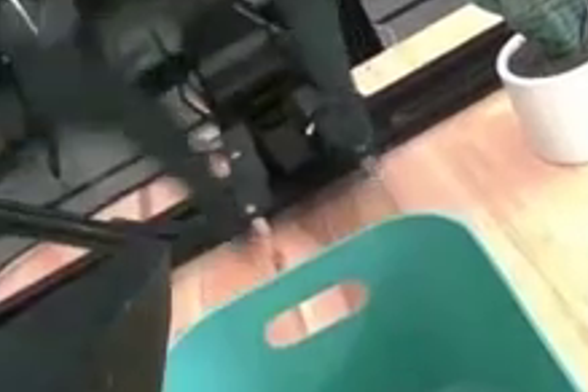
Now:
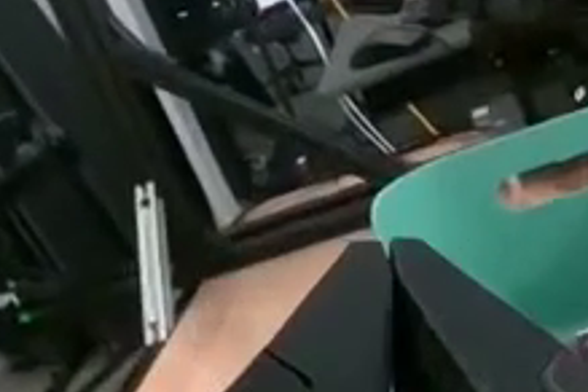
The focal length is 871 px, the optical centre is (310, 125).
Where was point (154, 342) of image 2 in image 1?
out of view
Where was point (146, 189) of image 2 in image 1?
out of view
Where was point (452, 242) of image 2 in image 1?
out of view
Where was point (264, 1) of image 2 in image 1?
out of view
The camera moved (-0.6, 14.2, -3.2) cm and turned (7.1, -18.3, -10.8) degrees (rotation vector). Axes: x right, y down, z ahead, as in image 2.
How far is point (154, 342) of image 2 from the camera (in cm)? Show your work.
In image 1: out of view, so can't triangulate
Estimated depth ≈ 73.6 cm
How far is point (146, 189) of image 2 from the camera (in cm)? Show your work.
In image 1: out of view, so can't triangulate
Estimated depth ≈ 81.2 cm
